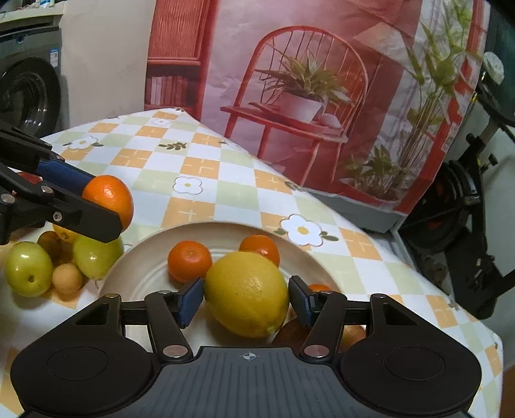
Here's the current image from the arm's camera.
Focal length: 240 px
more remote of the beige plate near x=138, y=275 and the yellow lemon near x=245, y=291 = the beige plate
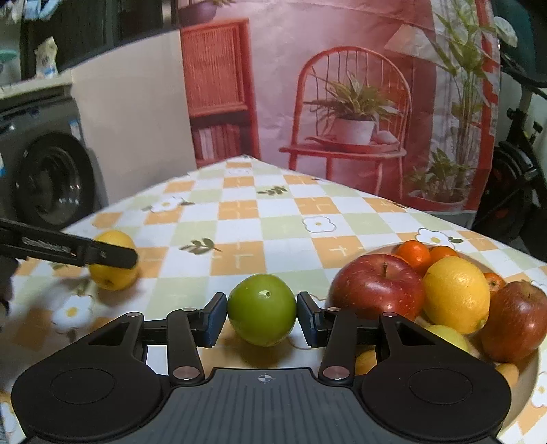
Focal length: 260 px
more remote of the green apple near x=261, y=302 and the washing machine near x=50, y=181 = the washing machine
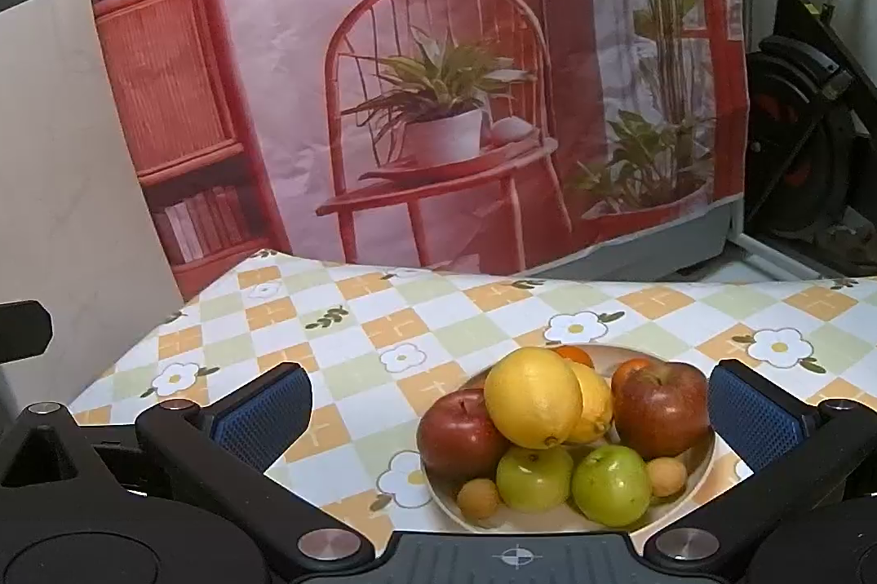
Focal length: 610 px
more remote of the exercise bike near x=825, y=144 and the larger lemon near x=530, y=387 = the exercise bike
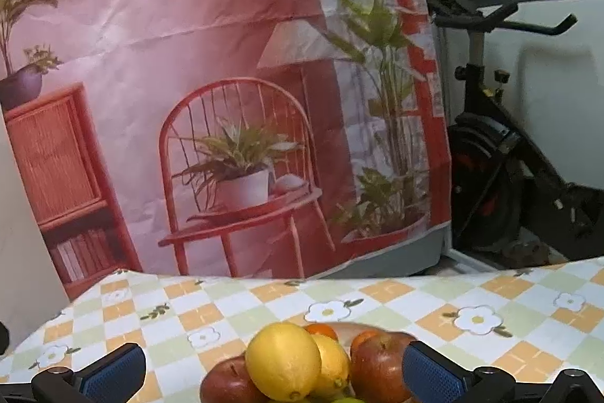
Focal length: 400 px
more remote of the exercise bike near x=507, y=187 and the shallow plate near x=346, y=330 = the exercise bike
